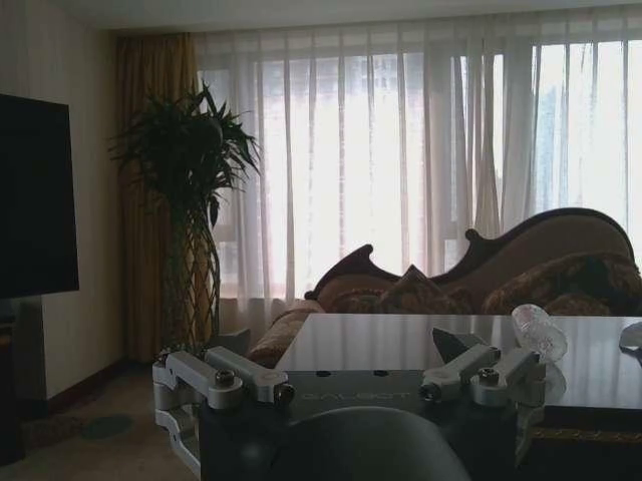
1. depth of point (x=185, y=66)
8.6 feet
2. What distance is the tabletop seen at (x=401, y=342) from the camera at? Answer can't see it if you can't see it.
2.2 feet
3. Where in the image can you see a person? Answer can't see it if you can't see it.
can't see it
4. So is point (x=472, y=284) further from the camera than 12 feet, would you say?
Nope
